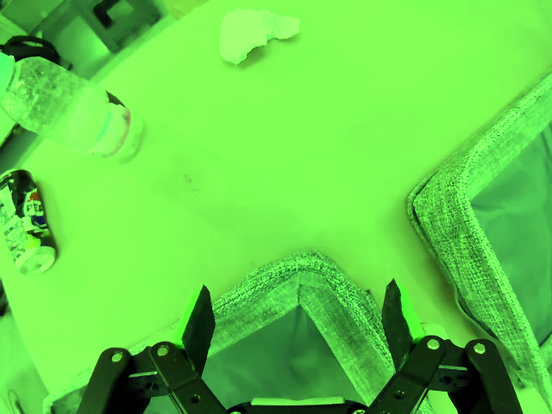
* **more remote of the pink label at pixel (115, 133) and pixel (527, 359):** the pink label at pixel (115, 133)
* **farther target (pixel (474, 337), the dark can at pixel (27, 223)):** the dark can at pixel (27, 223)
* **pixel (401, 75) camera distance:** 24 centimeters
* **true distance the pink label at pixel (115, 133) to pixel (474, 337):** 34 centimeters
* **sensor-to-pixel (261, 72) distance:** 26 centimeters
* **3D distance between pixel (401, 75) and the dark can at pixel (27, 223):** 40 centimeters
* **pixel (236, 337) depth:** 23 centimeters
